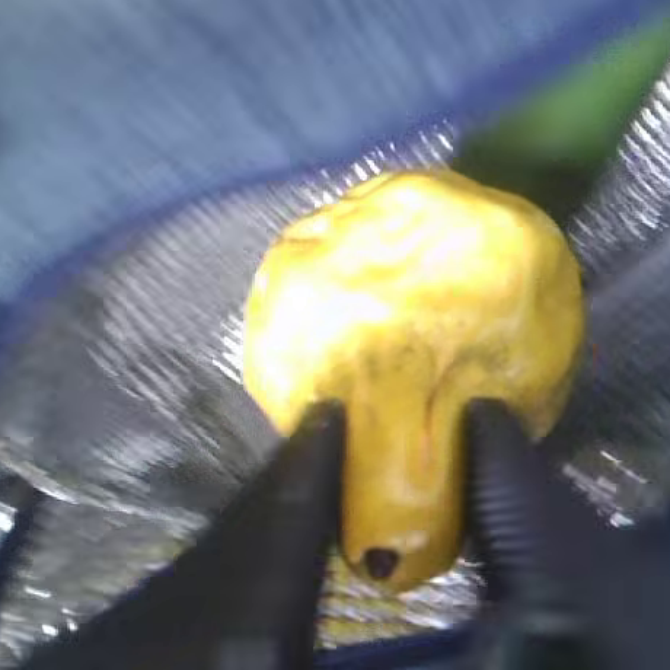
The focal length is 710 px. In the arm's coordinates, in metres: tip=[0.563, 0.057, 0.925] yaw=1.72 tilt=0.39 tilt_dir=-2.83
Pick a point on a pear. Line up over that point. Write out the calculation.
Pear: pixel (414, 322)
Going straight down, the gripper lands at: (402, 444)
Error right in the image ~ 0.002 m
Error up in the image ~ 0.021 m
Image right, in the arm's axes = (cos(yaw), sin(yaw)) = (cos(1.72), sin(1.72)) = (-0.149, 0.989)
Image up, in the arm's axes = (-sin(yaw), cos(yaw)) = (-0.989, -0.149)
Move = error right * image right + error up * image up = 0.002 * (-0.149, 0.989) + 0.021 * (-0.989, -0.149) = (-0.021, -0.001) m
Goal = tip + move = (0.563, 0.057) + (-0.021, -0.001) = (0.542, 0.056) m
Length of the move = sqrt((-0.021)**2 + (-0.001)**2) = 0.021 m
Lined up to begin with (within 0.02 m)? 0.021 >= 0.02, so no
